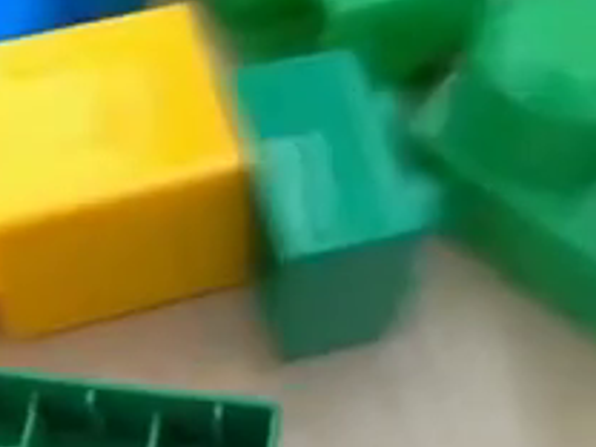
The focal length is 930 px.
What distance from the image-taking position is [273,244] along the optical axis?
0.121 meters

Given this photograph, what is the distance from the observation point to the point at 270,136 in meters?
0.125

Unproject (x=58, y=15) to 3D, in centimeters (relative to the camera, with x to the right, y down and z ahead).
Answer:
(-3.7, -3.2, 14.8)

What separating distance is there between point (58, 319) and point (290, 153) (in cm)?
4.4

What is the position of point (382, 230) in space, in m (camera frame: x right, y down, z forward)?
(0.011, 0.001, 0.118)

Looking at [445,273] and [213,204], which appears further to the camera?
[445,273]

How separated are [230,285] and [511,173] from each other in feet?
0.149

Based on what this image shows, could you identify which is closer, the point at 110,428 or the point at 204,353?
the point at 110,428

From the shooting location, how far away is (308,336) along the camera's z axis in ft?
0.443

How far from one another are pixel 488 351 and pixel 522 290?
1.3 centimetres

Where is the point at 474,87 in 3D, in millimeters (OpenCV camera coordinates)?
(25, -19, 135)

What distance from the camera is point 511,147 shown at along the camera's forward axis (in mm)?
135

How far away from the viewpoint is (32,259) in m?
0.123

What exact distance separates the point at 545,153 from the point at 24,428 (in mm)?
80

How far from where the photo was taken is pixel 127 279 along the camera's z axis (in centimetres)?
13.5

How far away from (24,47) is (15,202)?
0.025m

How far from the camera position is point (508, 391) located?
14.0 centimetres

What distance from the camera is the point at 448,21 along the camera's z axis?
0.147 meters

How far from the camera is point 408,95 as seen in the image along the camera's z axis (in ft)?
0.504
